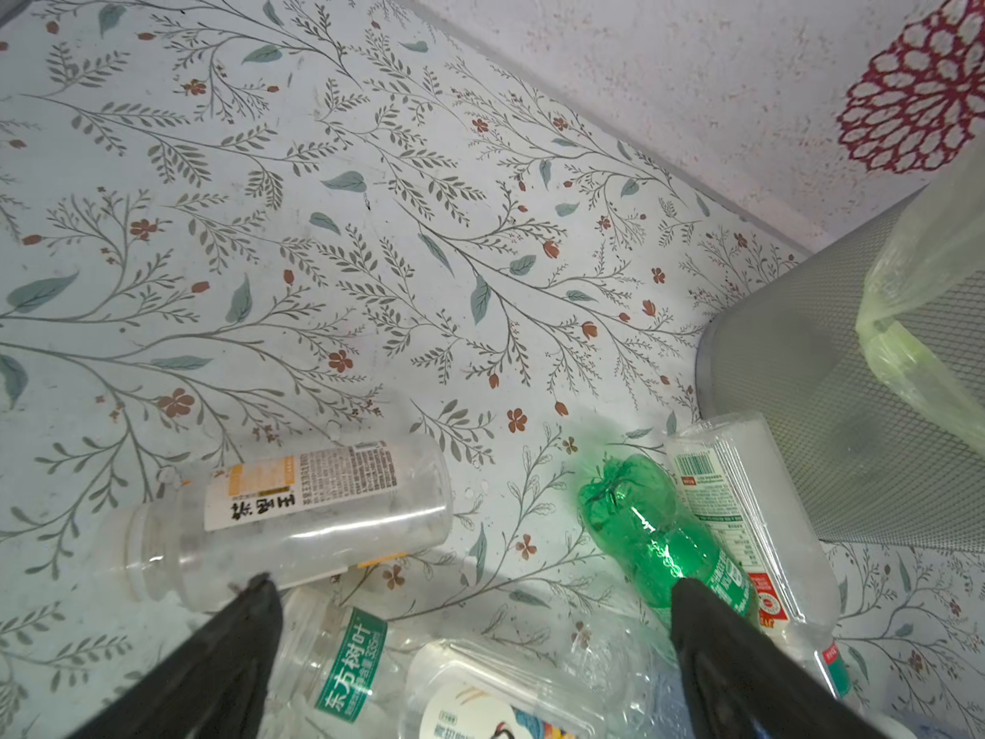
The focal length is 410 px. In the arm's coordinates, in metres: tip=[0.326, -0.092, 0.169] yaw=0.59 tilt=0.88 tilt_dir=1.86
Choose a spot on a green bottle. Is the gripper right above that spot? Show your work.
Green bottle: pixel (648, 532)
Where the gripper would land: (380, 563)
Gap right in the image ≈ 0.148 m
Gap up in the image ≈ 0.015 m
Image right, in the arm's axes = (cos(yaw), sin(yaw)) = (cos(0.59), sin(0.59)) = (0.831, 0.556)
Image up, in the arm's axes = (-sin(yaw), cos(yaw)) = (-0.556, 0.831)
Move = gap right × image right + gap up × image up = 0.148 × (0.831, 0.556) + 0.015 × (-0.556, 0.831) = (0.115, 0.095) m
Goal = tip + move = (0.326, -0.092) + (0.115, 0.095) = (0.441, 0.003) m
Length of the move = √(0.115² + 0.095²) = 0.149 m
Lined up (within 0.02 m)? 0.149 ≥ 0.02, so no
